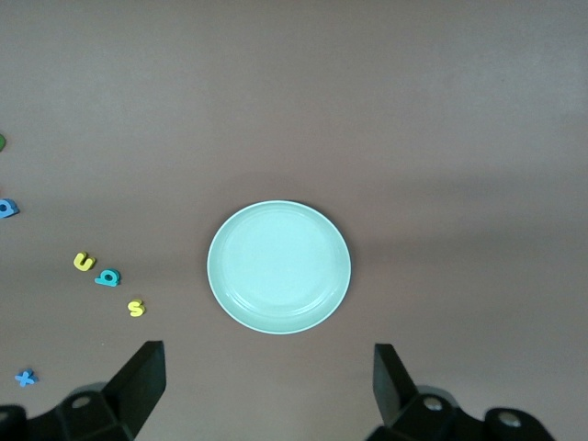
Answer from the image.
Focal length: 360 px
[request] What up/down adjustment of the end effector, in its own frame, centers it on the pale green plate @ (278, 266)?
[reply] It's 2 inches down.
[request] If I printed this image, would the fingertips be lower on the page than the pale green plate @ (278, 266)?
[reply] Yes.
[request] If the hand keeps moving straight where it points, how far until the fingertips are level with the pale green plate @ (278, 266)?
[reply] It's 14 inches.
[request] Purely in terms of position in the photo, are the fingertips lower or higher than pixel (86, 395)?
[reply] The fingertips are higher in the photo.
